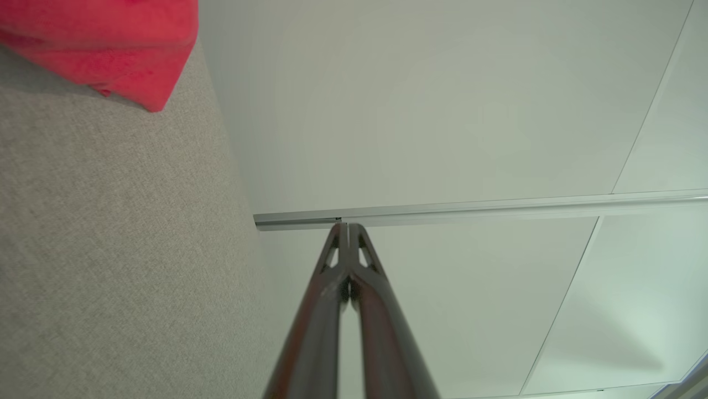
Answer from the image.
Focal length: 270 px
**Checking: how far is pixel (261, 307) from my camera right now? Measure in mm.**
408 millimeters

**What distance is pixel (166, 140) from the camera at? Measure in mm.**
222 millimeters

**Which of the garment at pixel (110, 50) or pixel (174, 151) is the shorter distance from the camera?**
the garment at pixel (110, 50)

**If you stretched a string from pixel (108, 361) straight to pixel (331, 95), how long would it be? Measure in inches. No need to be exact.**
18 inches

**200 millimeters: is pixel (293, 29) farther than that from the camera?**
yep

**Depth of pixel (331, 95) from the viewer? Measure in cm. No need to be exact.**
49 centimeters

